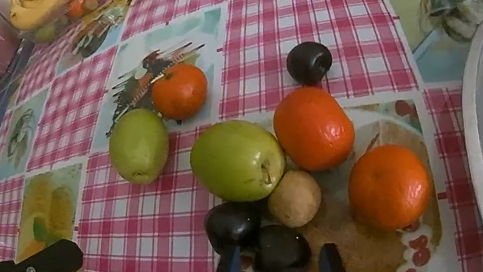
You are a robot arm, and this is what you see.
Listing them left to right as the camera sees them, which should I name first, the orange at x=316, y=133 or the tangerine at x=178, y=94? The tangerine.
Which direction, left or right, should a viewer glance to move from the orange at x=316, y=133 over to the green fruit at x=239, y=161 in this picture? Left.
